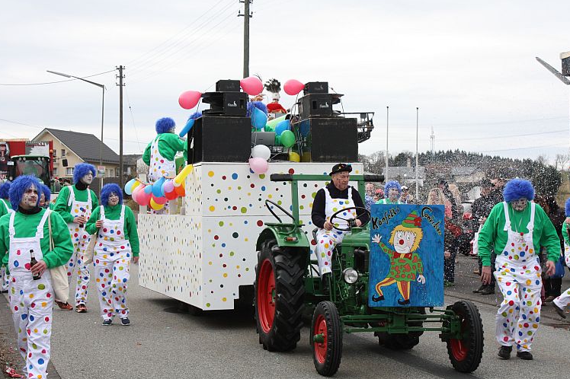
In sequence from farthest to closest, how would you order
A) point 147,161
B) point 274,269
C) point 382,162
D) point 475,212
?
point 382,162, point 475,212, point 147,161, point 274,269

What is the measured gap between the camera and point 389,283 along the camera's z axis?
7.43 metres

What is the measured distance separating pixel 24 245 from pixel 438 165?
3833 centimetres

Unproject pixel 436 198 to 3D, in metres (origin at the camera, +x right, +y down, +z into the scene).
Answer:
(2.82, 0.16, 14.84)

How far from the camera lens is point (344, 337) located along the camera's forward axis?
9790mm

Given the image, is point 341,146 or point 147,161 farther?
point 147,161

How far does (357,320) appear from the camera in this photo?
7644 millimetres

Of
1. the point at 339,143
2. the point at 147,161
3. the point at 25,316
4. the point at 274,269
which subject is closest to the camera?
the point at 25,316

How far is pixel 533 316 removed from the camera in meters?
8.45

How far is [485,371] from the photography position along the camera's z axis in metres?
7.72

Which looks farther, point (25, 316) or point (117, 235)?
point (117, 235)

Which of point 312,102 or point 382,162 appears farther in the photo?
point 382,162

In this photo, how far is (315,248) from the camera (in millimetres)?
8586

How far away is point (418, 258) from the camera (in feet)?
24.6

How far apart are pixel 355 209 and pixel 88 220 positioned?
178 inches

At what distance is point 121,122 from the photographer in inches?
1704

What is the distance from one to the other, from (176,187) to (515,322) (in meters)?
5.10

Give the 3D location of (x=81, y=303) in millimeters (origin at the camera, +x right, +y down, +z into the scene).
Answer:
(-3099, 1732, 12097)

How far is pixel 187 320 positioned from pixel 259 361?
10.3 ft

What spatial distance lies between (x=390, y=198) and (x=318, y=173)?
338cm

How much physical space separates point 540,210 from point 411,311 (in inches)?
79.7

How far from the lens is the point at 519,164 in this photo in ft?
115

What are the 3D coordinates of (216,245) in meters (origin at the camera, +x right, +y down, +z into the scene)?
(-0.88, 0.72, 10.21)
